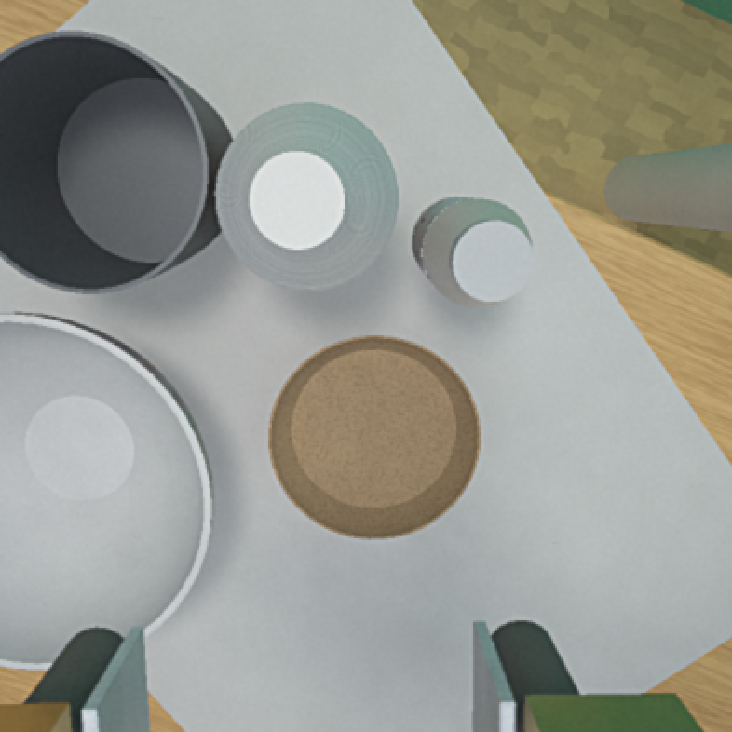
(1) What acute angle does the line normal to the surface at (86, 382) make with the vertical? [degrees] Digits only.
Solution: 40
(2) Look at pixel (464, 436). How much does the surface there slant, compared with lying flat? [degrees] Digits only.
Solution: 61
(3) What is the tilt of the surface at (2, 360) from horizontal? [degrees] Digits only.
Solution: 50
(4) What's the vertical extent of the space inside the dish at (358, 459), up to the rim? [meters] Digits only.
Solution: 0.019
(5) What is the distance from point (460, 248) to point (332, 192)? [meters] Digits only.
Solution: 0.068
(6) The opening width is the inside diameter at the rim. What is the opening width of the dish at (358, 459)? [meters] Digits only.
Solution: 0.108
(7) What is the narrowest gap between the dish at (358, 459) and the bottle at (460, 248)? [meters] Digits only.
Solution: 0.031
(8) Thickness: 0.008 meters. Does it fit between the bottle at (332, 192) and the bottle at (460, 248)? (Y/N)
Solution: Y
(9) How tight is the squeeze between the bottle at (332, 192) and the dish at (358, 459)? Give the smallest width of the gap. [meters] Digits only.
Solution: 0.036
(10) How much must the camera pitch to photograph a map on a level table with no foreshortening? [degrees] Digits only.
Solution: 11
